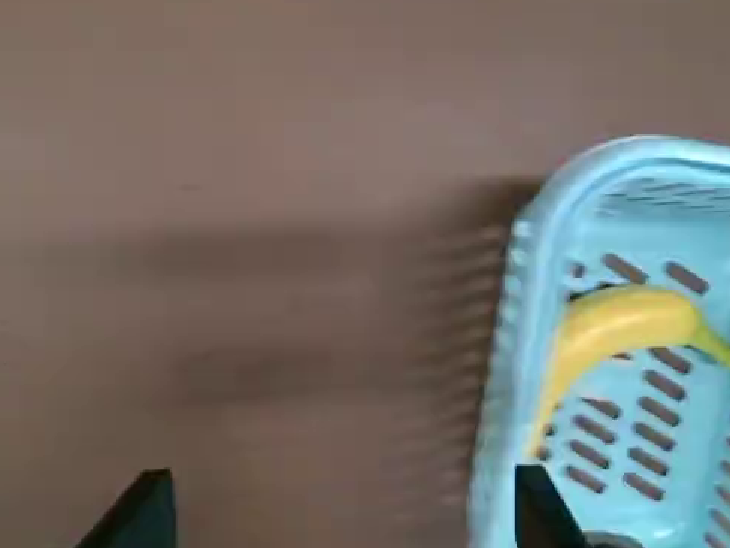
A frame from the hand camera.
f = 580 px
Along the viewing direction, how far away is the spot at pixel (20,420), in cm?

Approximately 39.6 cm.

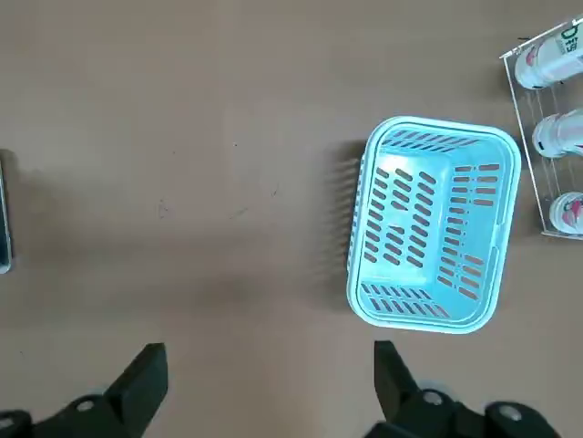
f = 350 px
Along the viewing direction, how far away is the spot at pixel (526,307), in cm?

Approximately 62.4 cm.

